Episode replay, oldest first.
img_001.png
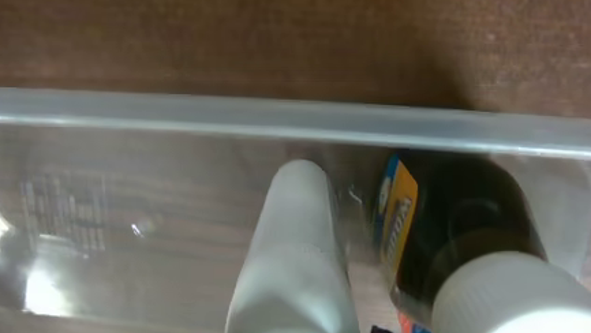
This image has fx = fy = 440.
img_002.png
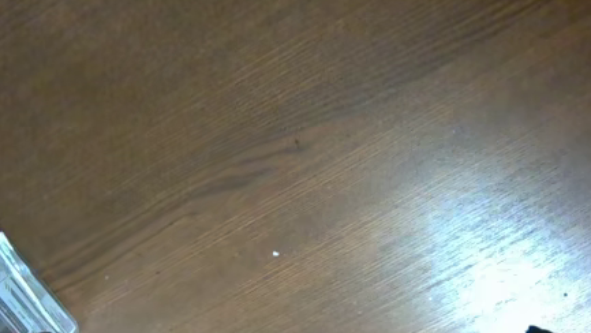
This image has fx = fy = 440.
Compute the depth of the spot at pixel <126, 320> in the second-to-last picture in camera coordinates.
It's about 216 millimetres away.
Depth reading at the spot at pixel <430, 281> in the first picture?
I'd say 106 millimetres.
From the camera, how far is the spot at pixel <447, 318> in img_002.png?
368 millimetres, roughly.
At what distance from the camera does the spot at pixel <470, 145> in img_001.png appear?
The camera is 180 millimetres from the spot at pixel <470, 145> in img_001.png.
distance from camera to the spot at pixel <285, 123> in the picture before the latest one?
Its depth is about 185 millimetres.
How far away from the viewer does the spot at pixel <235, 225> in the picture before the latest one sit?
Estimated at 198 millimetres.
